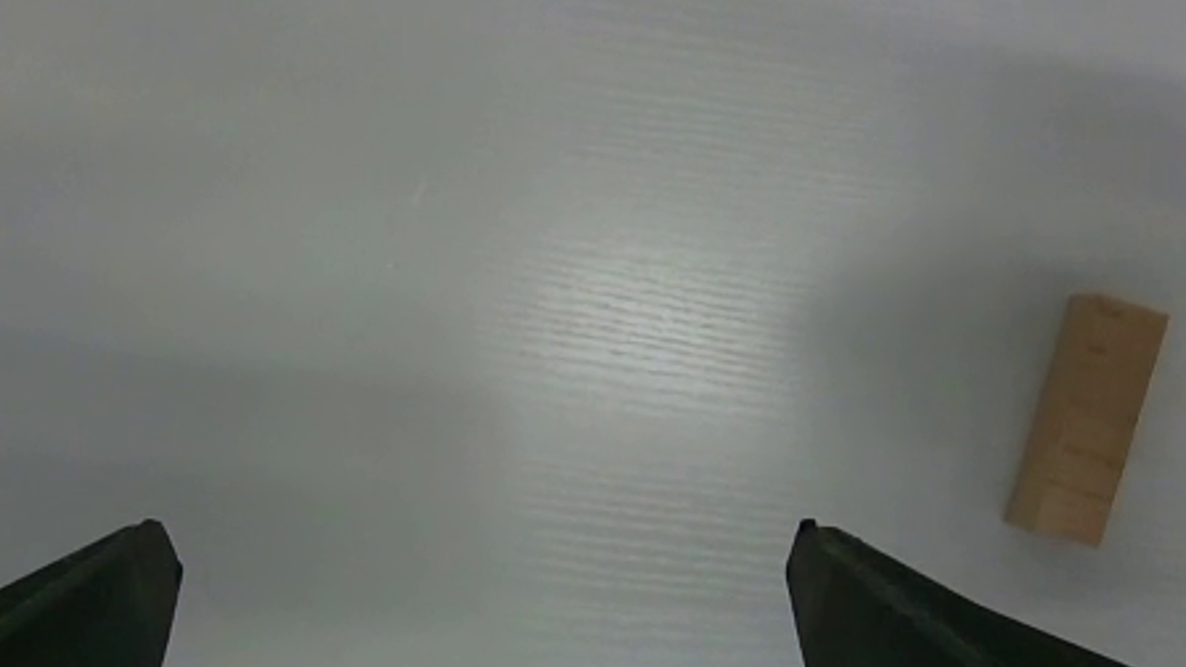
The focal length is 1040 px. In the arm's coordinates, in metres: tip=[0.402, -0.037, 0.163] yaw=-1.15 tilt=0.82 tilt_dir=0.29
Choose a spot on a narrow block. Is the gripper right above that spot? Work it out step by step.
Narrow block: at (1110, 337)
Going straight down, the gripper lands at: (427, 449)
Gap right in the picture ≈ 0.207 m
Gap up in the picture ≈ 0.030 m
Picture right, in the arm's axes = (cos(yaw), sin(yaw)) = (cos(-1.15), sin(-1.15)) = (0.408, -0.913)
Picture up, in the arm's axes = (-sin(yaw), cos(yaw)) = (0.913, 0.408)
Move = gap right * picture right + gap up * picture up = 0.207 * (0.408, -0.913) + 0.030 * (0.913, 0.408) = (0.112, -0.177) m
Target = tip + move = (0.402, -0.037) + (0.112, -0.177) = (0.514, -0.214) m
Distance to move = sqrt(0.112^2 + (-0.177)^2) = 0.209 m
Lined up (within 0.02 m)? 0.209 >= 0.02, so no
